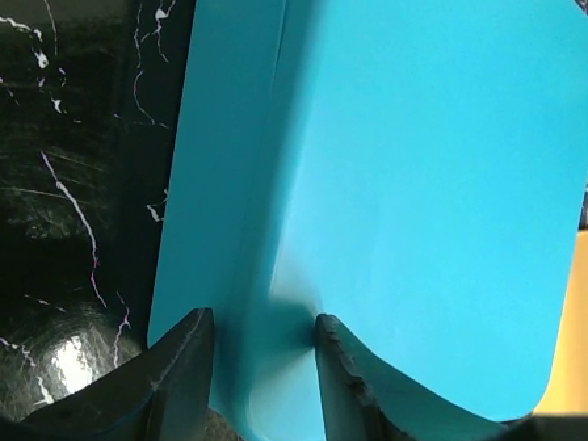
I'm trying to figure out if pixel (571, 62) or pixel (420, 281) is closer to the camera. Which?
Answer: Pixel (420, 281)
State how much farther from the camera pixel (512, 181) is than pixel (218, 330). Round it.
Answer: 6 centimetres
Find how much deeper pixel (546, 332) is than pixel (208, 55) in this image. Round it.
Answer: 7 centimetres
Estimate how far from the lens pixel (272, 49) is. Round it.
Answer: 14 centimetres
